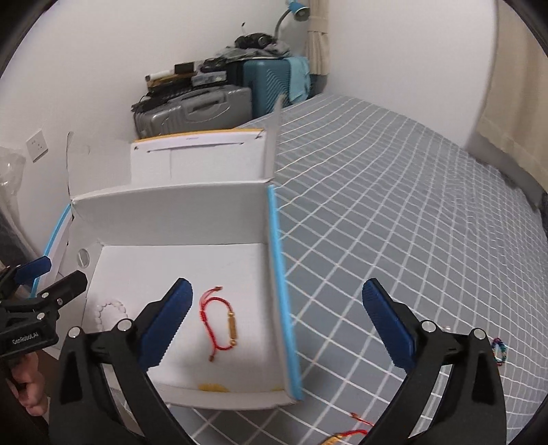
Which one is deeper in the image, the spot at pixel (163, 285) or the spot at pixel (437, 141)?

the spot at pixel (437, 141)

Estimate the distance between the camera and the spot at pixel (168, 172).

about 17.3 inches

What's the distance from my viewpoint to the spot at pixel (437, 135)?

about 28.8 inches

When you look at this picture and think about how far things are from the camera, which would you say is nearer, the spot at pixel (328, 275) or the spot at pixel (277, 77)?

the spot at pixel (328, 275)

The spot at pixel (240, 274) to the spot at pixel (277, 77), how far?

about 33.8 inches

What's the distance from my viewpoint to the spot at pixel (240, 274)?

about 11.7 inches

